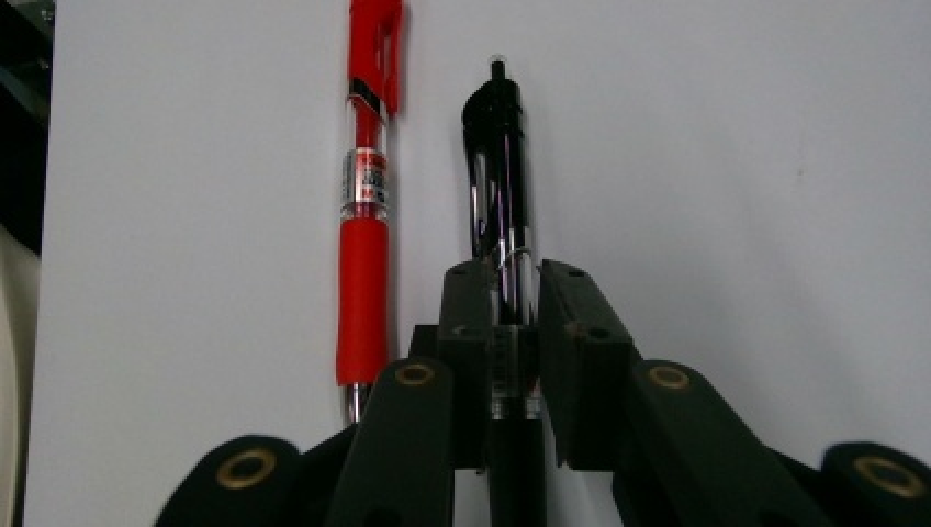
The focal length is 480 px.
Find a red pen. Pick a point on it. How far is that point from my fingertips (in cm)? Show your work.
Where the fingertips would meet: at (502, 291), depth ≈ 11.2 cm
Red pen: at (374, 332), depth ≈ 10.8 cm
Ahead = object depth - fingertip depth = 10.8 - 11.2 = -0.4 cm
Right of the fingertips ≈ -2.9 cm
Down from the fingertips ≈ 0.9 cm
Distance = √(ahead² + right² + down²) = √((-0.4)² + (-2.9)² + 0.9²) = 3.1 cm
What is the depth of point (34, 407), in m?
0.115
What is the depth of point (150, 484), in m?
0.108
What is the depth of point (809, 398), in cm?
10.5
